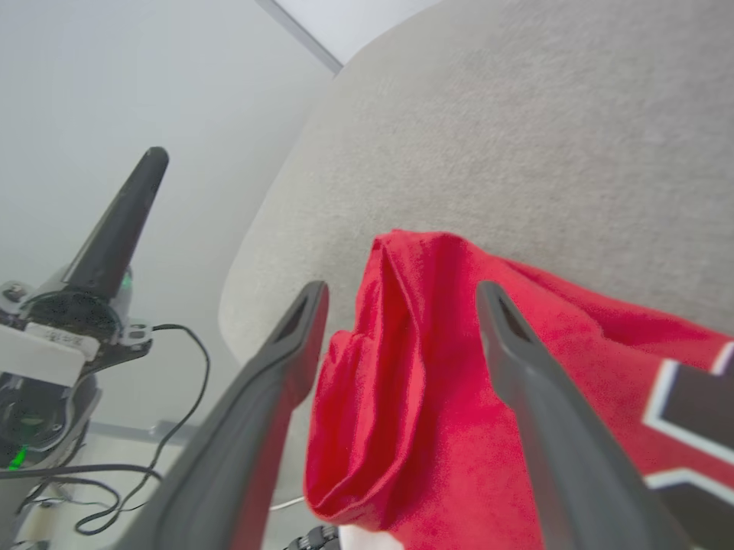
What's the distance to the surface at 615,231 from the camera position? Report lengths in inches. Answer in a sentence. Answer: Along the camera's viewing axis, the surface at 615,231 is 6.2 in out.
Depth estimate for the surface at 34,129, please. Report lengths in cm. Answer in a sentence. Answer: The surface at 34,129 appears at a camera distance of 84.0 cm.
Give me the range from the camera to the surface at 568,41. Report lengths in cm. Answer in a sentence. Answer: The estimated depth of the surface at 568,41 from the camera is 23.5 cm.
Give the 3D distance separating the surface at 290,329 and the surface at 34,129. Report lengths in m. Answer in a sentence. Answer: The straight-line distance between the surface at 290,329 and the surface at 34,129 is 1.079 m.
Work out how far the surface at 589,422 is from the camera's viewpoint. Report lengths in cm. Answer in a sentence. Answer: From where the picture was taken, the surface at 589,422 is about 6.3 cm away.
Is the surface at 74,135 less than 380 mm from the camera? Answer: no
